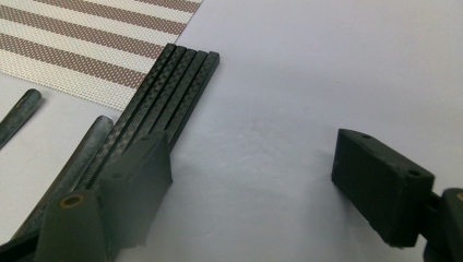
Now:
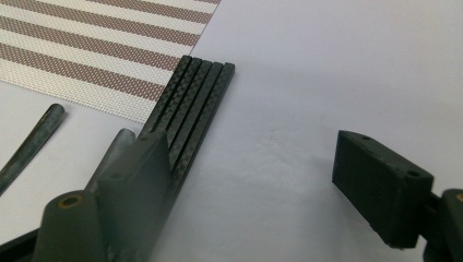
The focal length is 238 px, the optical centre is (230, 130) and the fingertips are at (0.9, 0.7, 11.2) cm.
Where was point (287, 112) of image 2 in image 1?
[272, 104]
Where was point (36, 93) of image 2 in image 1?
[13, 78]
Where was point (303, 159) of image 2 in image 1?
[285, 151]
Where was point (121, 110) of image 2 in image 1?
[101, 97]
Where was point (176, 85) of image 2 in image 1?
[158, 73]
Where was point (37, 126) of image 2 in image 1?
[12, 111]
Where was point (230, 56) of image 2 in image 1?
[216, 46]
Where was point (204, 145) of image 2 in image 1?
[184, 134]
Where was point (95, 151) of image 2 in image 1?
[71, 138]
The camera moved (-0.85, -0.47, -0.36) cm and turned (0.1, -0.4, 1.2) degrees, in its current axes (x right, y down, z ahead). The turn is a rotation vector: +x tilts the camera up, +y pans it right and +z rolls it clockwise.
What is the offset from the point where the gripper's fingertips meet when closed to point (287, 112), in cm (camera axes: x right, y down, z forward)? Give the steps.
In image 1: (272, 104)
Lens distortion: small
Corrected for the turn = (272, 104) rotated by (-0.1, 0.4, -1.2) degrees = (273, 103)
Shift in x = 273 - 287 = -14 px
Pixels from centre = 273 - 230 = 43 px
Depth = (focal length * move right - pixels from centre * move ahead) / shift = (238 * (-0.85) - 43 * (-0.36)) / (-14) = (-202.3 - (-15.48)) / (-14) = -186.82 / (-14) = 13.3 cm
Right of the camera = (x - centre x) * depth / focal length = (287 - 230) * 13.3 / 238 = 3.2 cm
Down from the camera = (y - centre y) * depth / focal length = (112 - 130) * 13.3 / 238 = -1.0 cm
From the fingertips = (right, down, depth) - fingertips = (3.2, -1.0, 13.3) - (0.9, 0.7, 11.2) = (2.3, -1.7, 2.1) cm
Would the fingertips close on that exact spot? no
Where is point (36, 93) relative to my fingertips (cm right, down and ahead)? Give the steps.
In image 1: (13, 78)
Lens distortion: small
Corrected for the turn = (13, 78) rotated by (-0.1, 0.4, -1.2) degrees = (15, 83)
Shift in x = 15 - 36 = -21 px
Pixels from centre = 15 - 230 = -215 px
Depth = (focal length * move right - pixels from centre * move ahead) / shift = (238 * (-0.85) - (-215) * (-0.36)) / (-21) = (-202.3 - 77.4) / (-21) = -279.7 / (-21) = 13.3 cm
Right of the camera: about -11.0 cm
Down from the camera: about -2.1 cm
From the fingertips = (right, down, depth) - fingertips = (-11.0, -2.1, 13.3) - (0.9, 0.7, 11.2) = (-11.9, -2.8, 2.1) cm
Would the fingertips close on that exact spot? no
